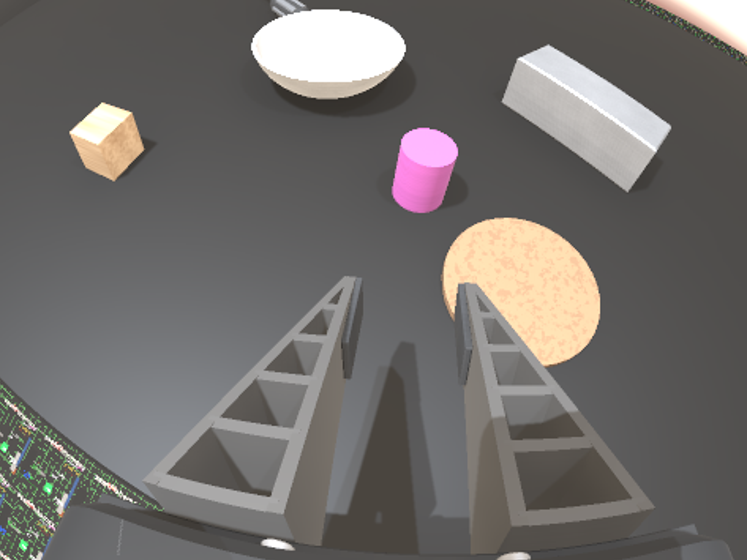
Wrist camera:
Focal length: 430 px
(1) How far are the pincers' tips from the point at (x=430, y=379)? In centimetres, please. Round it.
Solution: 7 centimetres
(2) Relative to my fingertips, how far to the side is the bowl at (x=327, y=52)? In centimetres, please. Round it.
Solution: 7 centimetres left
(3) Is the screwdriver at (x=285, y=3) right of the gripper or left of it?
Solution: left
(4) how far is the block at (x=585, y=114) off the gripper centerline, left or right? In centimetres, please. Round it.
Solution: 12 centimetres right
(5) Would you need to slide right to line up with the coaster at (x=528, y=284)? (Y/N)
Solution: Y
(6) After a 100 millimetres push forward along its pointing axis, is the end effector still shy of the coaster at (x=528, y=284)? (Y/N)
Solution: N
